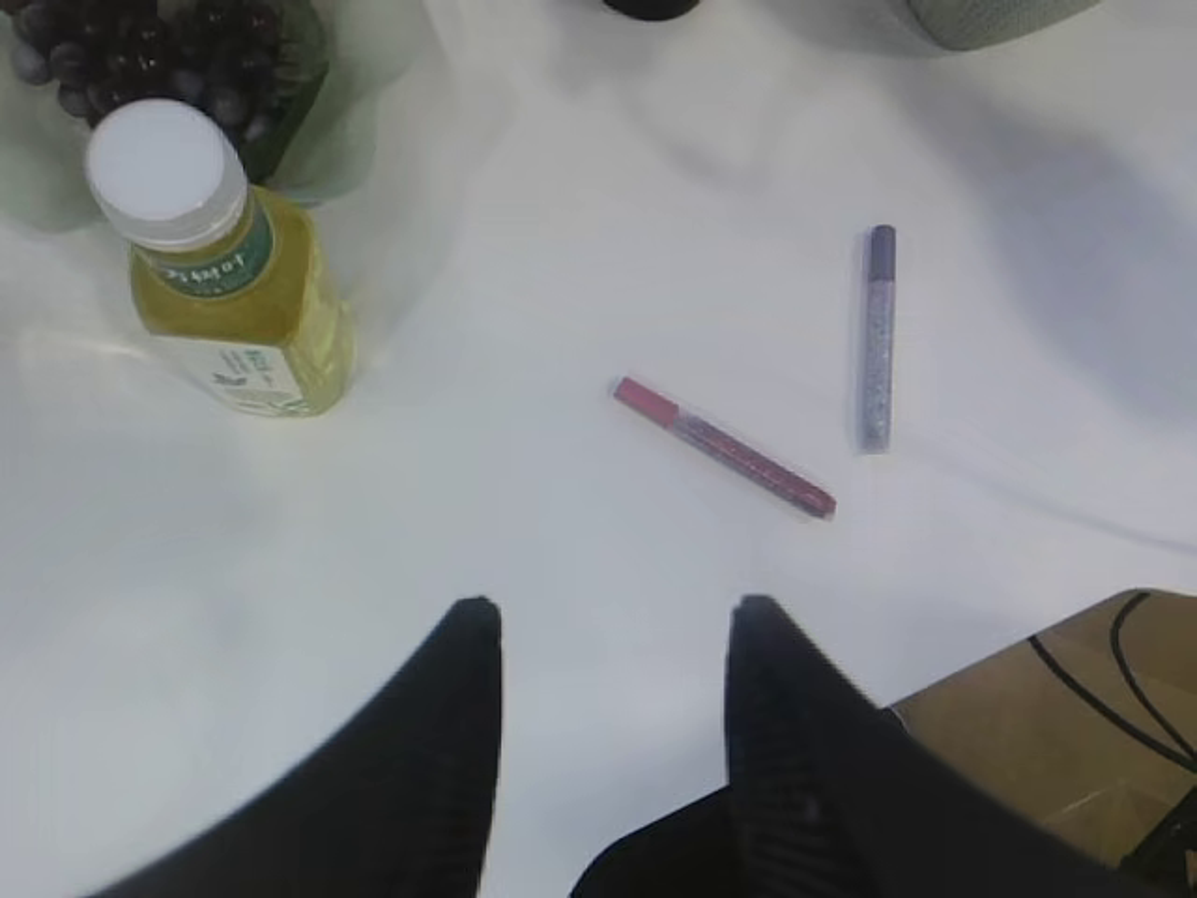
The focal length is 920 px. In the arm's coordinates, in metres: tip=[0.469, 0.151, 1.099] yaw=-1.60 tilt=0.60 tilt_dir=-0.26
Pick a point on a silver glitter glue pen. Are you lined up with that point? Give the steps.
Silver glitter glue pen: pixel (883, 247)
Where the gripper would land if it went straight down: (496, 624)
Error right in the image ≈ 0.208 m
Error up in the image ≈ 0.208 m
Image right, in the arm's axes = (cos(yaw), sin(yaw)) = (cos(-1.60), sin(-1.60)) = (-0.029, -1.000)
Image up, in the arm's axes = (-sin(yaw), cos(yaw)) = (1.000, -0.029)
Move = error right · image right + error up · image up = 0.208 · (-0.029, -1.000) + 0.208 · (1.000, -0.029) = (0.202, -0.214) m
New position = tip + move = (0.469, 0.151) + (0.202, -0.214) = (0.671, -0.063) m
Distance to move = √(0.202² + (-0.214)²) = 0.294 m
Lined up (within 0.02 m)? 0.294 ≥ 0.02, so no
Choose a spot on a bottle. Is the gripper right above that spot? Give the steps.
Bottle: pixel (234, 294)
Where the gripper would land if it went straight down: (496, 624)
Error right in the image ≈ -0.099 m
Error up in the image ≈ 0.111 m
Image right, in the arm's axes = (cos(yaw), sin(yaw)) = (cos(-1.60), sin(-1.60)) = (-0.029, -1.000)
Image up, in the arm's axes = (-sin(yaw), cos(yaw)) = (1.000, -0.029)
Move = error right · image right + error up · image up = -0.099 · (-0.029, -1.000) + 0.111 · (1.000, -0.029) = (0.114, 0.096) m
New position = tip + move = (0.469, 0.151) + (0.114, 0.096) = (0.583, 0.247) m
Distance to move = √(0.114² + 0.096²) = 0.149 m
Lined up (within 0.02 m)? 0.149 ≥ 0.02, so no
